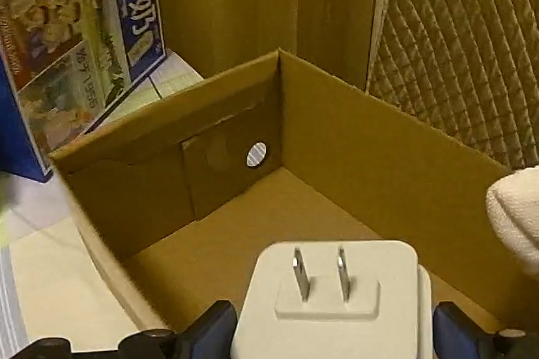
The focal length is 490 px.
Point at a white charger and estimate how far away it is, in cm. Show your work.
Position in the image: (333, 339)
Endpoints: (234, 336), (431, 336)
Size in pixels = 431 − 234 = 197 px
True size ≈ 5.4 cm
Depth = focal length × true size / size in pixels = 490 × 5.4 / 197 = 13.4 cm
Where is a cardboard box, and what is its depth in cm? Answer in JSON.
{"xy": [173, 212], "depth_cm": 39.8}
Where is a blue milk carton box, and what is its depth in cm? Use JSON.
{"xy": [50, 27], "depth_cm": 40.4}
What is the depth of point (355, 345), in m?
0.12
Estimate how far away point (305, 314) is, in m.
0.13
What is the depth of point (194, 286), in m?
0.37
